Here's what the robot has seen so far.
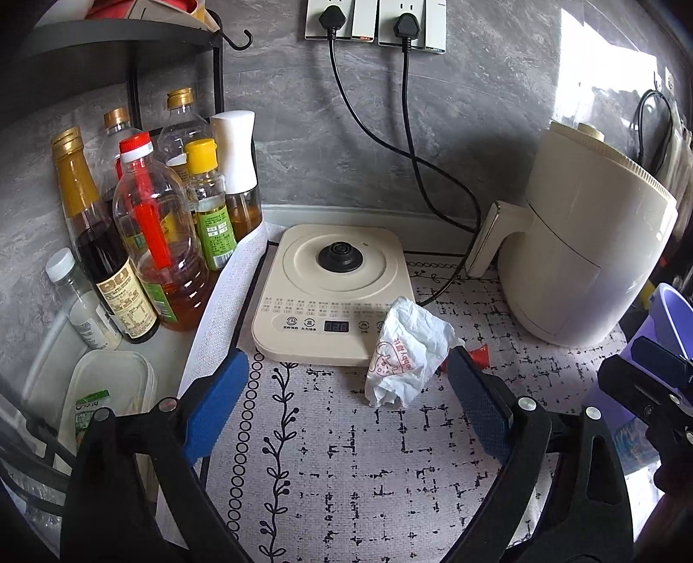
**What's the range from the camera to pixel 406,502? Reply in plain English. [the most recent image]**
Judging by eye, pixel 406,502 is 15.4 cm from the camera.

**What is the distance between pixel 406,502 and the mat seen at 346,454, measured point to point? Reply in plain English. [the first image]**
From pixel 406,502 to the mat seen at 346,454 it is 6.7 cm.

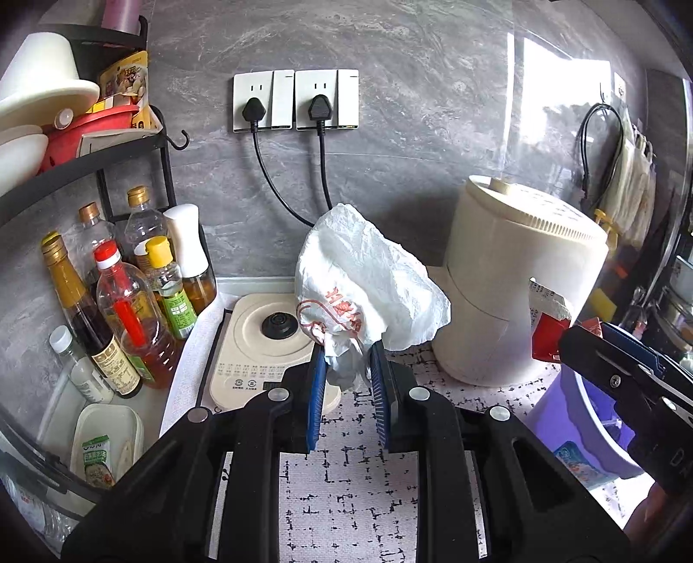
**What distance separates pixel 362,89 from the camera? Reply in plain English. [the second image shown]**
The camera sees pixel 362,89 at a depth of 30.2 cm.

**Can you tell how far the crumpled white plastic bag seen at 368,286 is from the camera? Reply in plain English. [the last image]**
In camera coordinates, the crumpled white plastic bag seen at 368,286 has a depth of 10.6 cm.

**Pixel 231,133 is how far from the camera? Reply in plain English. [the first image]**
Pixel 231,133 appears at a camera distance of 25.0 cm.

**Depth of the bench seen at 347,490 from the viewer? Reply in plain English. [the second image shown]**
From where the picture was taken, the bench seen at 347,490 is about 22.1 cm away.

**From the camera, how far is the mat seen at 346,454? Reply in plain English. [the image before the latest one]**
The depth of the mat seen at 346,454 is 18.8 cm.

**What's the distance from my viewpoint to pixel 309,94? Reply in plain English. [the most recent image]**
Seen from the camera, pixel 309,94 lies at a depth of 29.4 cm.

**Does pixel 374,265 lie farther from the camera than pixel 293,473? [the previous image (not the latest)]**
yes

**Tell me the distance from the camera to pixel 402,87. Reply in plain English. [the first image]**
The depth at pixel 402,87 is 26.8 cm.

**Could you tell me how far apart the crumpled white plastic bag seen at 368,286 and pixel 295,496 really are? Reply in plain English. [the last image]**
Taking depth into account, the crumpled white plastic bag seen at 368,286 and pixel 295,496 are 26.1 cm apart.

